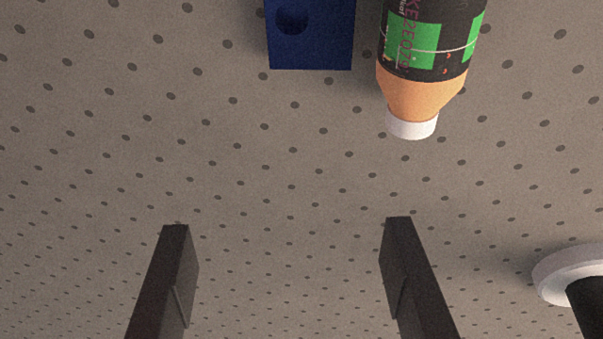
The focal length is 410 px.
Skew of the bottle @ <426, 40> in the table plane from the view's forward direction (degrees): 6°
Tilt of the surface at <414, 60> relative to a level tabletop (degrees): 22°
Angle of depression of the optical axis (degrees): 44°
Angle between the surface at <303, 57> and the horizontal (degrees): 0°
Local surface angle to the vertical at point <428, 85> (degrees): 89°
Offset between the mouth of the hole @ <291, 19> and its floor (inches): 0.4 inches
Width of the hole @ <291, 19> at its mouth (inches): 0.7 inches
